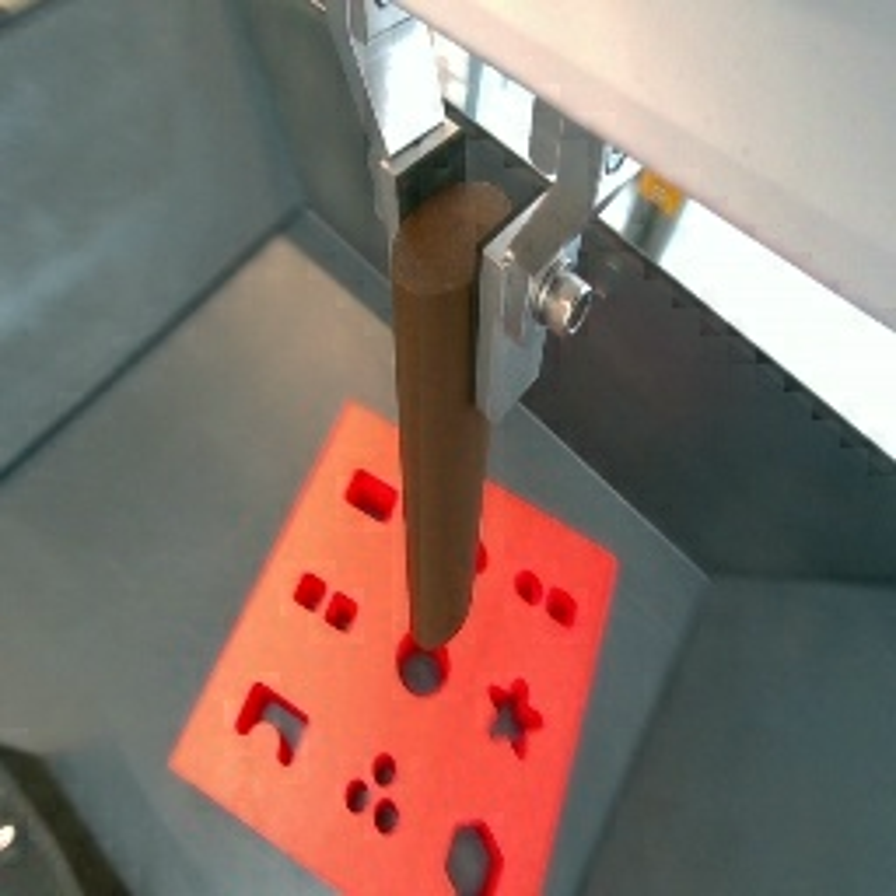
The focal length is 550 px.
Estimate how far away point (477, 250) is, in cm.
12.6
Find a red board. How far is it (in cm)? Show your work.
Position in the image: (309, 729)
Endpoints: (249, 598), (571, 760)
Apparent size = sqrt((571 - 249)**2 + (760 - 598)**2) = 360 px
True size ~ 23.2 cm
Depth = focal length * true size / apparent size = 550 * 23.2 / 360 = 35.4 cm
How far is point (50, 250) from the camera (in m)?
0.455
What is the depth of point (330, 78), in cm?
50.1
